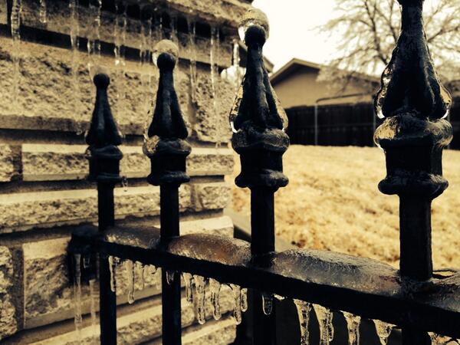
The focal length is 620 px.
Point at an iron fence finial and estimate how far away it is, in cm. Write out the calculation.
Position in the image: (166, 124)
Edge pixels: (165, 40), (168, 182)
Size in pixels = √((168 - 165)² + (182 - 40)²) = 142 px
Real size ≈ 11.8 cm
Distance = focal length × real size / size in pixels = 620 × 11.8 / 142 = 51.5 cm
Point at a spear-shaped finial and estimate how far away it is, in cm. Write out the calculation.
Position in the image: (257, 114)
Edge pixels: (251, 8), (262, 186)
Size in pixels = √((262 - 251)² + (186 - 8)²) = 178 px
Real size ≈ 12.8 cm
Distance = focal length × real size / size in pixels = 620 × 12.8 / 178 = 44.6 cm
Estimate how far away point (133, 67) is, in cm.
66.7
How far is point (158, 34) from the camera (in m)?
0.674
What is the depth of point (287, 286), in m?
0.434
